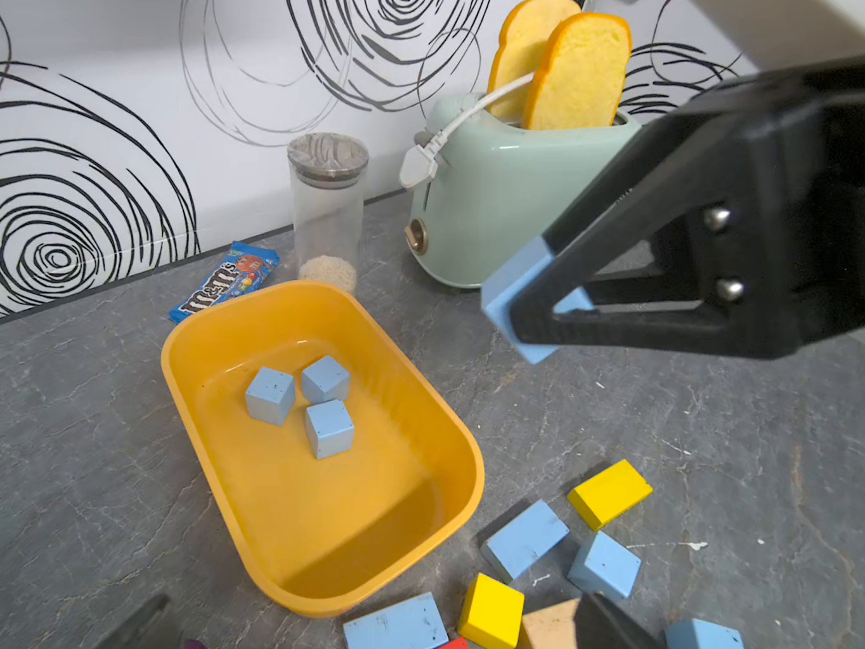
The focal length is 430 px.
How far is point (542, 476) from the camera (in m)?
0.357
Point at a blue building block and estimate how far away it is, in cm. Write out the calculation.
Position in the image: (329, 428)
Opposite edges: (321, 404), (338, 454)
Size in pixels = √((338 - 321)² + (454 - 404)²) = 53 px
Real size ≈ 4.0 cm
Depth = focal length × real size / size in pixels = 430 × 4.0 / 53 = 32.5 cm
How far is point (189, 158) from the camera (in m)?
0.479
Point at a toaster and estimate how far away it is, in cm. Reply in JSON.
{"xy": [495, 201], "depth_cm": 41.3}
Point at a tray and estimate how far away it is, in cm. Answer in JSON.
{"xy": [349, 524], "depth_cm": 31.2}
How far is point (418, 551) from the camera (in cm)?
24.2
